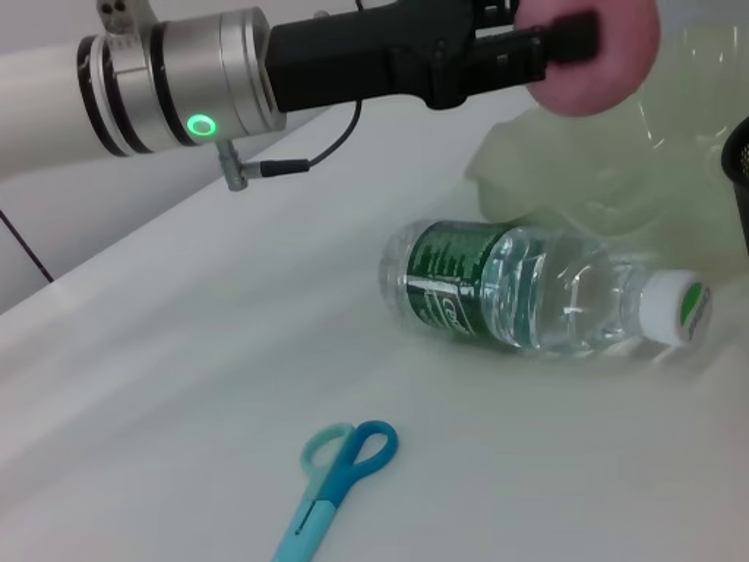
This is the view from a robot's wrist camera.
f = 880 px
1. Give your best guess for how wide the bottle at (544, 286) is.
About 6.1 cm across.
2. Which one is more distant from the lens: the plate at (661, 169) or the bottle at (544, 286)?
Looks like the plate.
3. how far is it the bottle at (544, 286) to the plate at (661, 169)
I'd say 17.9 cm.
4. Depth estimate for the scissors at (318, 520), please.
40.2 cm, roughly.
